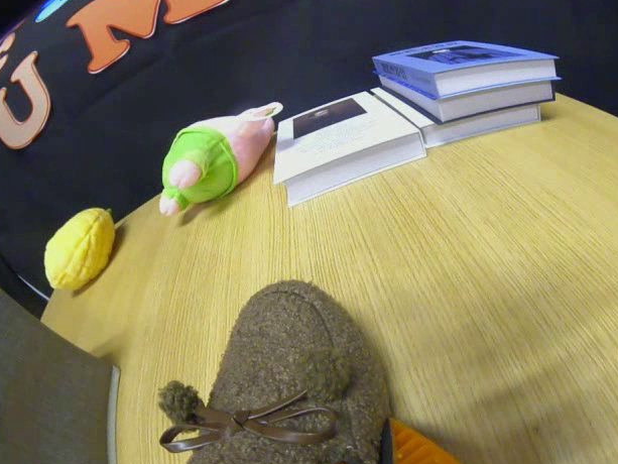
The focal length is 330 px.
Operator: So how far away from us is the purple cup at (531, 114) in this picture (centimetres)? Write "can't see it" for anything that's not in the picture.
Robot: can't see it
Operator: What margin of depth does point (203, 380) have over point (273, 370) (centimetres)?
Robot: 8.9cm.
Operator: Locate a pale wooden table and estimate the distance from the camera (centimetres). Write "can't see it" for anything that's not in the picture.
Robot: (575, 315), 14.2cm
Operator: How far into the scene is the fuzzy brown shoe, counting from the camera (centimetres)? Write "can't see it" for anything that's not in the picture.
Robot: 12.6cm.
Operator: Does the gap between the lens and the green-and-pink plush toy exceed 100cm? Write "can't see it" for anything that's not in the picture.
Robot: Nope.
